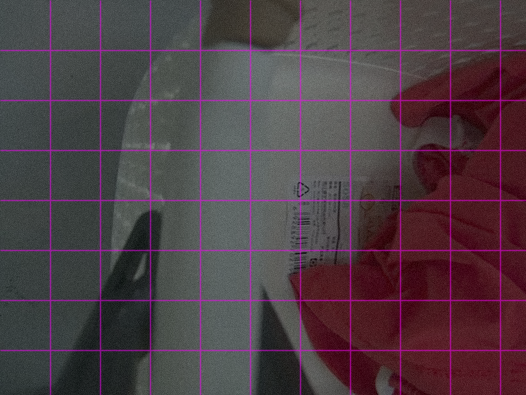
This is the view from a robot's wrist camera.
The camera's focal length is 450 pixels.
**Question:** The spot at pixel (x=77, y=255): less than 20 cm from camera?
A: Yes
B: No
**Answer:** B: No

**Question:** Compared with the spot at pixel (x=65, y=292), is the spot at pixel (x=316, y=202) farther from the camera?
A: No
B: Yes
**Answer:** A: No

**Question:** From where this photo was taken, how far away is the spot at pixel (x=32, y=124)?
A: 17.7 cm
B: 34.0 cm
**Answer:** B: 34.0 cm

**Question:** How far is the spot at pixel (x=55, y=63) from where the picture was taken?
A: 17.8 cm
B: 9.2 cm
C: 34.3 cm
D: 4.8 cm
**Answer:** C: 34.3 cm

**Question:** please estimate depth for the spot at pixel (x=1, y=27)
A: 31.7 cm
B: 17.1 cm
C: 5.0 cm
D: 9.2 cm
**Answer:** A: 31.7 cm

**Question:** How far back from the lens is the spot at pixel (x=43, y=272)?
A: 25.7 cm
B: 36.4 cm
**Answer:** B: 36.4 cm

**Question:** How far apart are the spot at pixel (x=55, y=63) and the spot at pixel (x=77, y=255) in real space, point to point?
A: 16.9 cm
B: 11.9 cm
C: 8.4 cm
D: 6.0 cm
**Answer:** A: 16.9 cm

